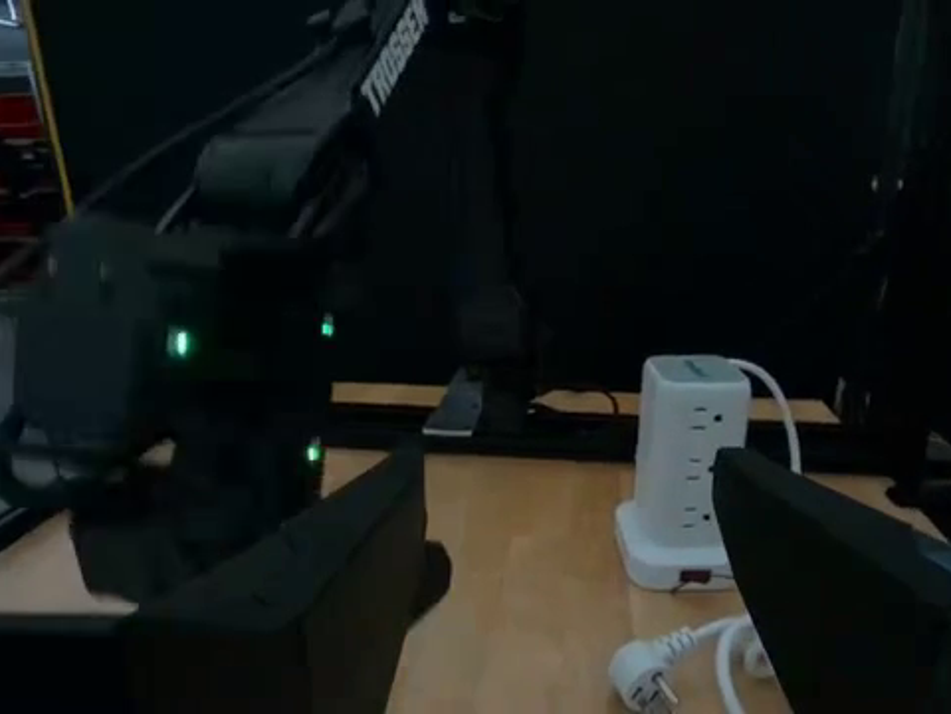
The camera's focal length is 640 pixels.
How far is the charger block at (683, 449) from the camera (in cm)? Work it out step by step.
True size ≈ 16.1 cm
Endpoints: (669, 590), (693, 355)
Apparent size = √((693 − 669)² + (590 − 355)²) = 236 px
Depth = focal length × true size / apparent size = 640 × 16.1 / 236 = 43.7 cm
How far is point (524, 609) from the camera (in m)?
0.419
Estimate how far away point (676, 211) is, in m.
0.941
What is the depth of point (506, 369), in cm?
61.3
